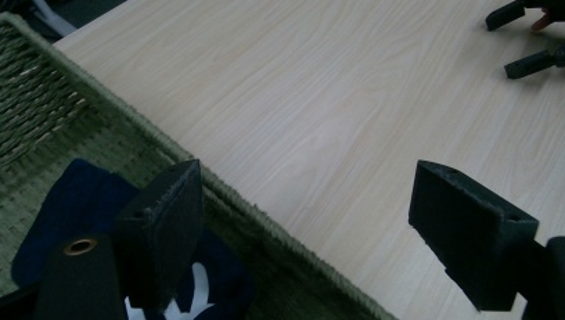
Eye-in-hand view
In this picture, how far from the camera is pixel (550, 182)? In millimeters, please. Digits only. 297
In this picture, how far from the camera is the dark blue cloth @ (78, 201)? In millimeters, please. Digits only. 175
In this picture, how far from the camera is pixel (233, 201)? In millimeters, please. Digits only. 158
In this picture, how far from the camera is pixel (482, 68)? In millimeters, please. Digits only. 371
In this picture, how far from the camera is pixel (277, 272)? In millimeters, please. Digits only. 248
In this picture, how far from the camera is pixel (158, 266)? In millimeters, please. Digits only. 68
